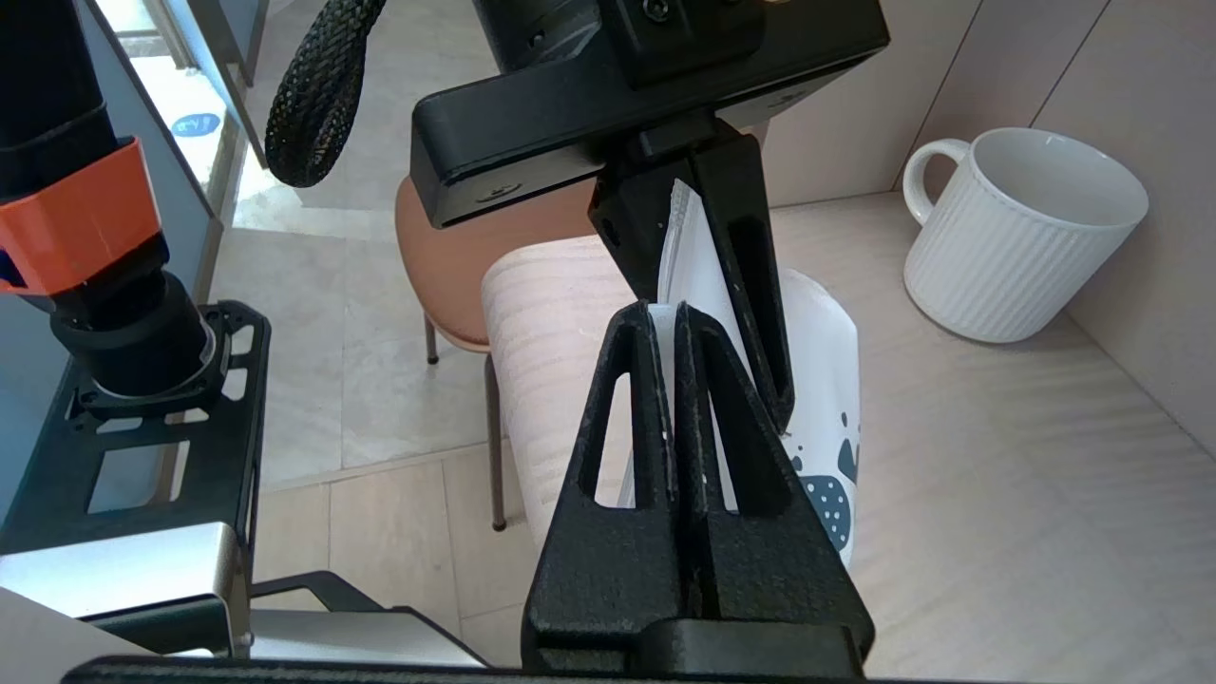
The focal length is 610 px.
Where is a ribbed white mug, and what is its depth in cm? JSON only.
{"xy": [1053, 229], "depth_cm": 30.0}
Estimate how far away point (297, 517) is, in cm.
107.2
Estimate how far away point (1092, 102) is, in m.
0.350
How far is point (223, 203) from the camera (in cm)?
163.9
